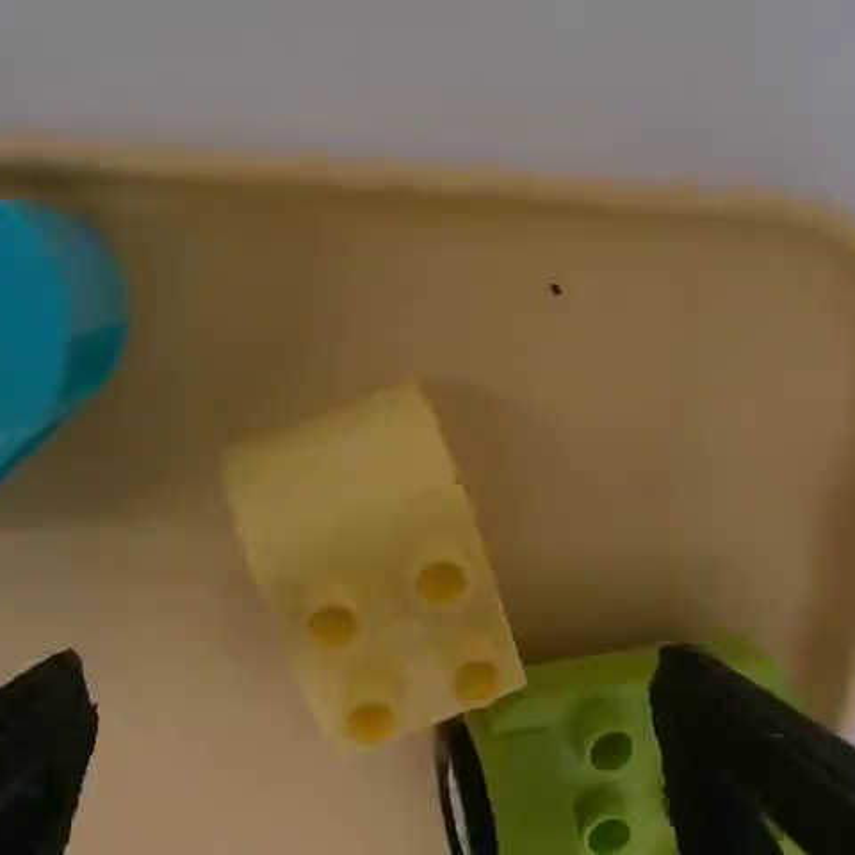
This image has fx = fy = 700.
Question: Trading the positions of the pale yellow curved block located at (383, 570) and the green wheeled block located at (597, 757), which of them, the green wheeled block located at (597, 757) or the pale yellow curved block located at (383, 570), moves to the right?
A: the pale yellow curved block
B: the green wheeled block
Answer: A

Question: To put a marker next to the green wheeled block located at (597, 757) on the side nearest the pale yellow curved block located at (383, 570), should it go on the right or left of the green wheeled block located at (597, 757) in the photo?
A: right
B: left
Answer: B

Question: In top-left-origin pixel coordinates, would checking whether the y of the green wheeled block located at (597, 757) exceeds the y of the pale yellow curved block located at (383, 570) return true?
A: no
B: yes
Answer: B

